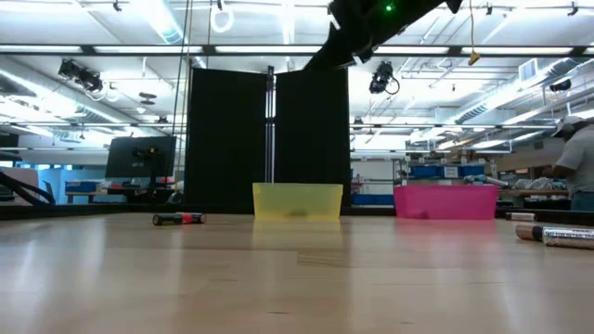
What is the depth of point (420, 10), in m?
0.38
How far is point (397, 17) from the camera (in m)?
0.38
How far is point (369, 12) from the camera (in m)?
0.38
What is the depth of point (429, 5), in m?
0.38
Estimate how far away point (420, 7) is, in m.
0.38
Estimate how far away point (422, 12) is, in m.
0.38
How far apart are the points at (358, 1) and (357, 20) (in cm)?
7.4
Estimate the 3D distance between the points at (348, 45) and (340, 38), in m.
0.01
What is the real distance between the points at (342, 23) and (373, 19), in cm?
7.4
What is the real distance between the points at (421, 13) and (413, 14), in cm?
1.2
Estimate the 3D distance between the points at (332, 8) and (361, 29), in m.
0.04
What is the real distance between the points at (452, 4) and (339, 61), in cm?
15.3
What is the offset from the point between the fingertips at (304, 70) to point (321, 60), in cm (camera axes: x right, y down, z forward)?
2.3, -0.6, -2.2
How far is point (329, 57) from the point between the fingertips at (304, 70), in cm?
4.3
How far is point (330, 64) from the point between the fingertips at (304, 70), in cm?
4.4
